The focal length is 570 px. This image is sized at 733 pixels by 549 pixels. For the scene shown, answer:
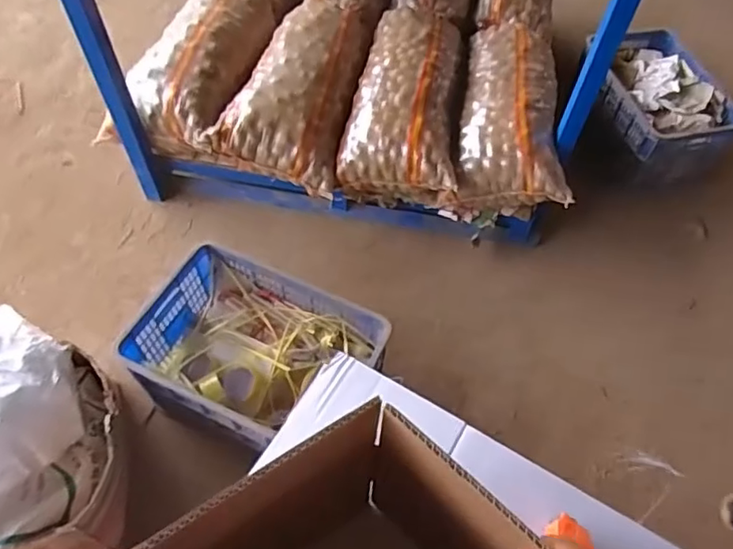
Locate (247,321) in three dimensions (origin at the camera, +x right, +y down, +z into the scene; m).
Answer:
(-0.297, 0.118, 1.464)

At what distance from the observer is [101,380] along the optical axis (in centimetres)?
131.2

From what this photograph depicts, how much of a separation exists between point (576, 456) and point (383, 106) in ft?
3.536

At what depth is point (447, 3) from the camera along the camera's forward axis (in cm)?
192.8

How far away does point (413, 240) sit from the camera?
71.90 inches

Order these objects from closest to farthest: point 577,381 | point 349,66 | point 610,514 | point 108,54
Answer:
point 610,514 < point 108,54 < point 577,381 < point 349,66

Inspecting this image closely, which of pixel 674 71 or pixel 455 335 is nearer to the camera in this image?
pixel 455 335

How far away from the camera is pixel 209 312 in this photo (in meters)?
1.520

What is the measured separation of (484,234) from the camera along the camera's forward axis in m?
1.799

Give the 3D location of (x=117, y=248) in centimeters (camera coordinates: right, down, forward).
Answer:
(-76.0, -8.0, 180.0)

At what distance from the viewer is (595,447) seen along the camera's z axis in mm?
1454

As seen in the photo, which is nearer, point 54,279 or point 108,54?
point 108,54

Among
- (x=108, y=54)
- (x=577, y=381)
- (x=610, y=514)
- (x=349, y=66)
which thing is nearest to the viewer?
(x=610, y=514)

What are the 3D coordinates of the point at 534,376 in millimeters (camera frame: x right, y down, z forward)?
(473, 287, 1578)

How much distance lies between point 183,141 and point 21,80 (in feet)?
2.998

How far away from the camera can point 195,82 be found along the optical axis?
5.321ft

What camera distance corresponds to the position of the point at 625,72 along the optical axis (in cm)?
202.6

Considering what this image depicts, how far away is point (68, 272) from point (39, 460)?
0.705 meters

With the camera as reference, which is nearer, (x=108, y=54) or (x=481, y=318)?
(x=108, y=54)

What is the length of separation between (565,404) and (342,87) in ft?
3.674

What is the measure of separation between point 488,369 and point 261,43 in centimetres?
122.9

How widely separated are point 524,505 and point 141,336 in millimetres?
915

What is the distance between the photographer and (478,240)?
1.767 m
